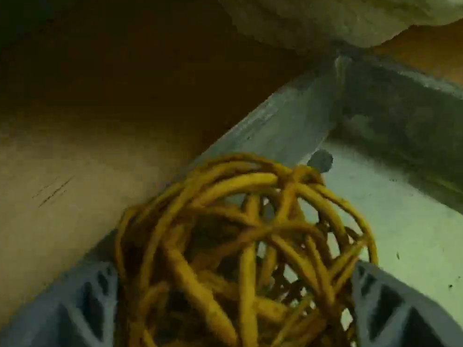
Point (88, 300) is 69 millimetres above the tabletop.
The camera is 162 millimetres above the tabletop.
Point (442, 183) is 0 millimetres above the tabletop.
